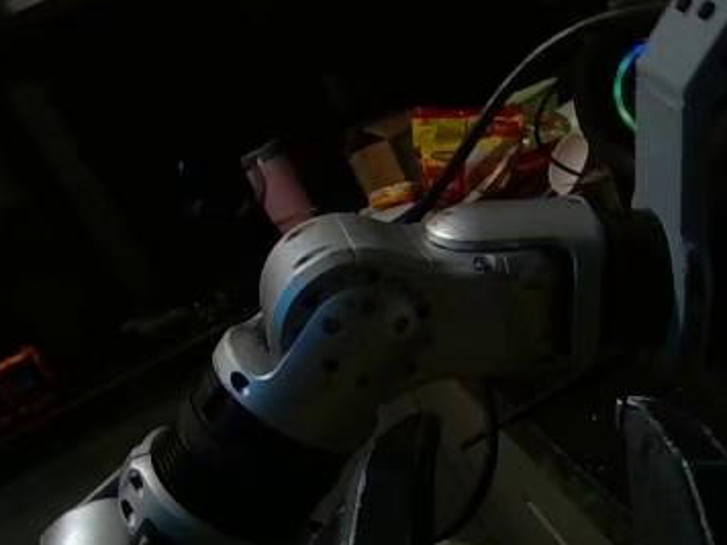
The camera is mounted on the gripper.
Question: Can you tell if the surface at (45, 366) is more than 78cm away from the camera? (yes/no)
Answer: Yes

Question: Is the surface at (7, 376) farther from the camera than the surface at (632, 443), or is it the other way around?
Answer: surface at (7, 376)

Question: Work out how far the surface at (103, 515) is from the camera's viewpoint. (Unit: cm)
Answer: 30.9

